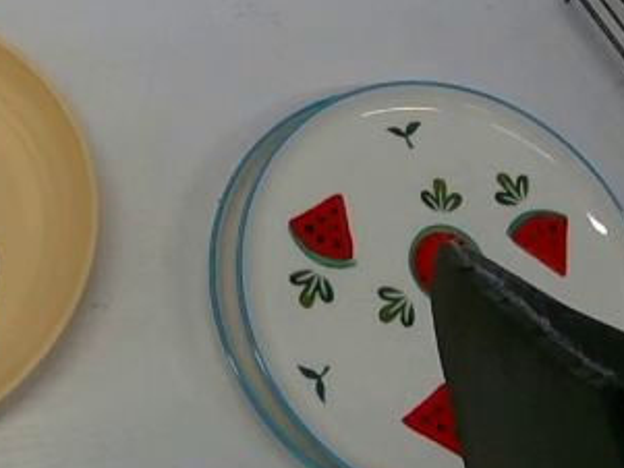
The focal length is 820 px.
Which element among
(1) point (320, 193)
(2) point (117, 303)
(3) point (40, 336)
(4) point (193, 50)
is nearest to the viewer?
(3) point (40, 336)

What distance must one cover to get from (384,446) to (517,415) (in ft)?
0.84

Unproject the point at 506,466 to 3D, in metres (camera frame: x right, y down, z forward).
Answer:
(0.025, 0.031, 0.113)

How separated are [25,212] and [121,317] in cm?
6.3

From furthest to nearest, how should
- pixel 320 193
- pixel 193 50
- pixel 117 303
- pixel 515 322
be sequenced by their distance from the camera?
pixel 193 50 > pixel 320 193 > pixel 117 303 > pixel 515 322

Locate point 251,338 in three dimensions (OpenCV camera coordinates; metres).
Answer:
(-0.026, 0.044, 0.349)

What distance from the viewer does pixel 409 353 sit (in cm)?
37.4

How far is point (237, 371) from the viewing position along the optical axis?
352 millimetres

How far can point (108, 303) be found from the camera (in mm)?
354

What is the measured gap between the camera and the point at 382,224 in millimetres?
391

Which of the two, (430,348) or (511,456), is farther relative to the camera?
(430,348)

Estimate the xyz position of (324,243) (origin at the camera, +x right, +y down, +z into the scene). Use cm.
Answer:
(0.5, 0.4, 37.8)

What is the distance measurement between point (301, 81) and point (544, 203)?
0.14 m

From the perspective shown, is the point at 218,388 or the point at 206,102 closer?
the point at 218,388

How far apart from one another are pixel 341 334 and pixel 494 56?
20.4 cm

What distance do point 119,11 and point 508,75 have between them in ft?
0.73

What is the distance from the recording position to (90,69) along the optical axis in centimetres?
38.8

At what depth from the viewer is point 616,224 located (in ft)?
1.38

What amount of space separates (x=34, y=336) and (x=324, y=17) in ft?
0.76

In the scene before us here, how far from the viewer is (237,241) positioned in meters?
0.36

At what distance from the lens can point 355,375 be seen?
0.36 meters

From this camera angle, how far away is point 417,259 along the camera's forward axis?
39.1 cm
